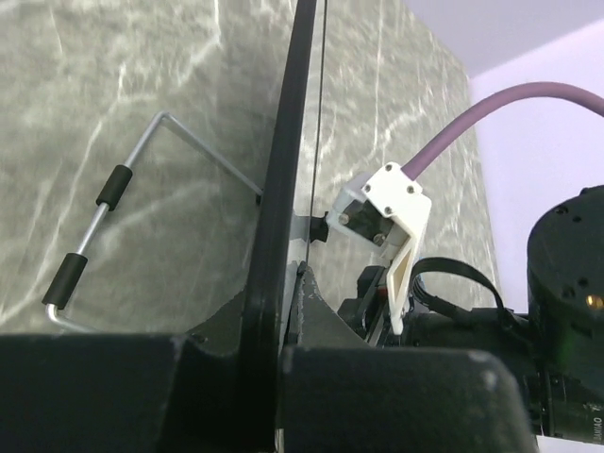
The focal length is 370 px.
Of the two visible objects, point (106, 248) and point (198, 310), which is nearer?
point (106, 248)

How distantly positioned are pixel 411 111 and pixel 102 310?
0.503m

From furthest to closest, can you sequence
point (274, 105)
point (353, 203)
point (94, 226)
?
point (274, 105)
point (94, 226)
point (353, 203)

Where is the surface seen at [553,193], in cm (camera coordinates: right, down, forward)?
(48.8, -6.8, 70.5)

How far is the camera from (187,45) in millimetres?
288

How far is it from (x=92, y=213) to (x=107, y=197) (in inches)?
0.50

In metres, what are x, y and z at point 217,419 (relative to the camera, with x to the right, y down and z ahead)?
(-0.011, 0.025, 0.049)

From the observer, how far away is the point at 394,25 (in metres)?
0.577

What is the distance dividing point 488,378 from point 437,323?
0.569 ft

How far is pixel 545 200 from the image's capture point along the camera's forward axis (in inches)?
28.04

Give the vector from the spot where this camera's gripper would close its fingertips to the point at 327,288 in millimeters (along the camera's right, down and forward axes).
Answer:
(32, 39, 206)

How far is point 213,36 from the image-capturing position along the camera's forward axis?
0.310m

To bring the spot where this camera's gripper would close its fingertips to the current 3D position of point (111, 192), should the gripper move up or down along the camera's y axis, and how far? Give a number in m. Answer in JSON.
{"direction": "up", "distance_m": 0.040}

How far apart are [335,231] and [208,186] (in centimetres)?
14.8

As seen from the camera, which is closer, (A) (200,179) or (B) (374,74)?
(A) (200,179)

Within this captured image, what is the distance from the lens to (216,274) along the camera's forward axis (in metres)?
0.271

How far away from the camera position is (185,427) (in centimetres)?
3.6

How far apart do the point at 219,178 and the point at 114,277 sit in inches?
4.22

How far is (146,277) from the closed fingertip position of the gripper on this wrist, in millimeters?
126

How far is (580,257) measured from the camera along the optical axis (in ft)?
0.398

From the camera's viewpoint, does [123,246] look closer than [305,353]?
No

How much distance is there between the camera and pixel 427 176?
22.11 inches

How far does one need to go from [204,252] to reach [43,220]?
10.0cm

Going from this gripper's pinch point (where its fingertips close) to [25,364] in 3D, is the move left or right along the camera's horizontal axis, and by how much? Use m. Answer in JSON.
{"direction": "left", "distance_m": 0.018}

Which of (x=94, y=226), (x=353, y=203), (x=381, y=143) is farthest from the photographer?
(x=381, y=143)

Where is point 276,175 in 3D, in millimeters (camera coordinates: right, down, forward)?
(-5, -11, 74)

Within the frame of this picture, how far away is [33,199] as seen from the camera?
0.198m
